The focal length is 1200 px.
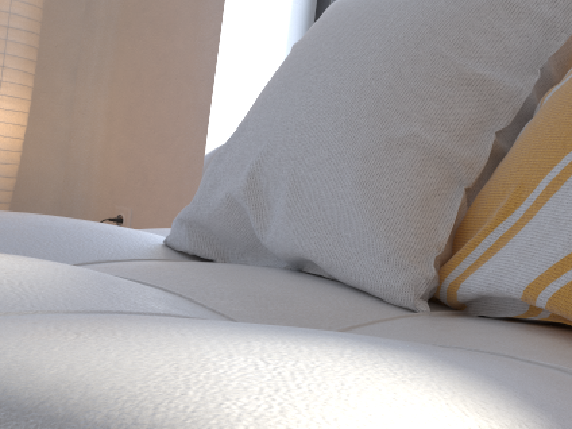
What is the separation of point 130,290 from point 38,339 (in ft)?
0.95

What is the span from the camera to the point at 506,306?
1.10m

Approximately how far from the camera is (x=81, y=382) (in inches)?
24.2

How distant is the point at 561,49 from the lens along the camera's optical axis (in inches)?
50.4

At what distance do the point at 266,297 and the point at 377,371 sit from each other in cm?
47

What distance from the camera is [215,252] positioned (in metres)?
1.46

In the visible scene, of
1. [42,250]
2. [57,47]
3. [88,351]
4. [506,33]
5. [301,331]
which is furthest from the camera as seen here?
[57,47]

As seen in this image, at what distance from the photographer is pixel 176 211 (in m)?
3.40

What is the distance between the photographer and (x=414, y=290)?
44.9 inches

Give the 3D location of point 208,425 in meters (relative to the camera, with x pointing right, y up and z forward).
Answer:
(-0.03, -0.10, 0.54)

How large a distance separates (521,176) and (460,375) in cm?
44

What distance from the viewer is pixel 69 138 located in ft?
12.4

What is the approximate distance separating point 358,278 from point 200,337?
18.8 inches

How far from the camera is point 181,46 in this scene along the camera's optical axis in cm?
343

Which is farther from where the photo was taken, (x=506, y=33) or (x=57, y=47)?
(x=57, y=47)

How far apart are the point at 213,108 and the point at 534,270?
7.83 feet

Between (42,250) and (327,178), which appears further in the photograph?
(42,250)

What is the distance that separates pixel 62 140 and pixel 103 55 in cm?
30

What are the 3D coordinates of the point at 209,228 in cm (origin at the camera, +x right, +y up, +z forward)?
(-9, -2, 145)

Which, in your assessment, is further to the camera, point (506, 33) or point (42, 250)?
point (42, 250)

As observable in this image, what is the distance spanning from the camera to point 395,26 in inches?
51.6

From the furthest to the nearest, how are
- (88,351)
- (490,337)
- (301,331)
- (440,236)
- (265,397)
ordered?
(440,236)
(490,337)
(301,331)
(88,351)
(265,397)

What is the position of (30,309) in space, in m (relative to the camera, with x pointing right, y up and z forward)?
(-0.18, -0.07, 0.85)
